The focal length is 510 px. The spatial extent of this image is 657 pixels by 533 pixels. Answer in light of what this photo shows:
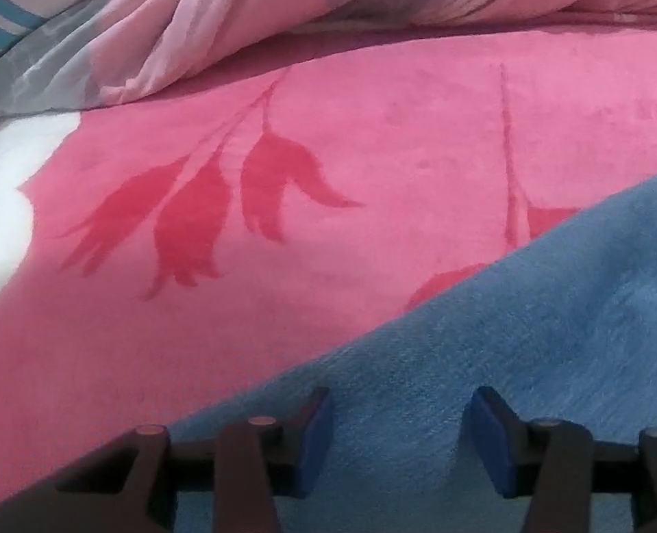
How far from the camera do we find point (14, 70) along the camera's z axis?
0.280 meters

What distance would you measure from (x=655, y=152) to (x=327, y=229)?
20.1cm

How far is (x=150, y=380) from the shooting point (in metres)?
0.183

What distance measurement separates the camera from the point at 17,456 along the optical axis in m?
0.162

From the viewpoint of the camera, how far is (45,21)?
265 millimetres

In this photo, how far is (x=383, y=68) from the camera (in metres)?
0.310

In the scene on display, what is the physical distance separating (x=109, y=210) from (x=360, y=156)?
5.16 inches

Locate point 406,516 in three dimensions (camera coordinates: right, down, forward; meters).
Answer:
(0.020, 0.069, 0.129)

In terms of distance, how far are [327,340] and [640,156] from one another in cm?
21.0

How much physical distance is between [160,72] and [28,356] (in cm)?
19.0

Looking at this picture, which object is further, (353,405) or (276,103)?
(276,103)

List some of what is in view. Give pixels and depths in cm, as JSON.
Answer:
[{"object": "blue jeans", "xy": [636, 358], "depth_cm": 14.8}, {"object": "pink bedspread", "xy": [328, 167], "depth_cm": 25.2}]

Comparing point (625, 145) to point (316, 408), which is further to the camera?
point (625, 145)

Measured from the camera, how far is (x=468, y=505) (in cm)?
12.9

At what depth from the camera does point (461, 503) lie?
129 millimetres

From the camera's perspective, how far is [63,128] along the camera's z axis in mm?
295

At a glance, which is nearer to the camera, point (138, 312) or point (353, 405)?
point (353, 405)

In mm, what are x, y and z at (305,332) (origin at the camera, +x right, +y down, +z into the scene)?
(-9, 25, 193)
